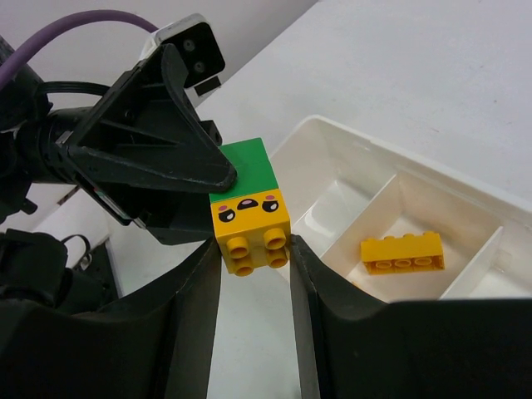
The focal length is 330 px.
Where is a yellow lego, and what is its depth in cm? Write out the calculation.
Pixel: (407, 253)
Endpoints: (361, 256), (442, 249)
Apparent span = √((442 − 361)² + (256 − 249)²) = 81 px
Real span ≈ 6.3 cm
Distance from the camera = focal length × real span / apparent span = 330 × 6.3 / 81 = 25.7 cm
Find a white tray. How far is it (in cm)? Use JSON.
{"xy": [353, 189], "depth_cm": 36.4}
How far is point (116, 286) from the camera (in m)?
0.462
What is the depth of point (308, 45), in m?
0.565
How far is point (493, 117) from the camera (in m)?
0.335
